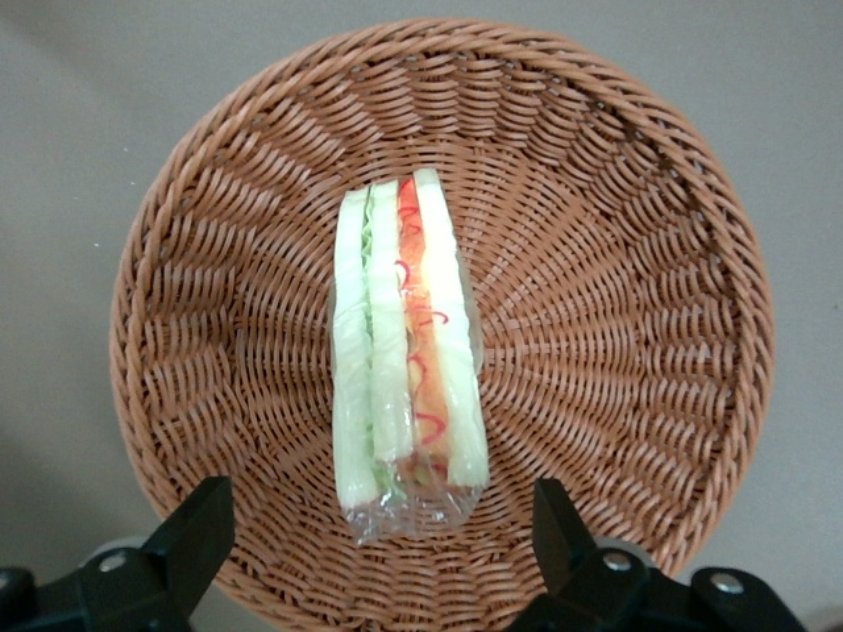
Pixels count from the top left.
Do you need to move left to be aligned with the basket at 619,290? Nope.
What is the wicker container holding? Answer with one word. sandwich
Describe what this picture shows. A sandwich in clear plastic wrap lies in a round brown wicker basket on a grey surface, with two black gripper fingers at the bottom edge.
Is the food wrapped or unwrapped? wrapped in clear plastic
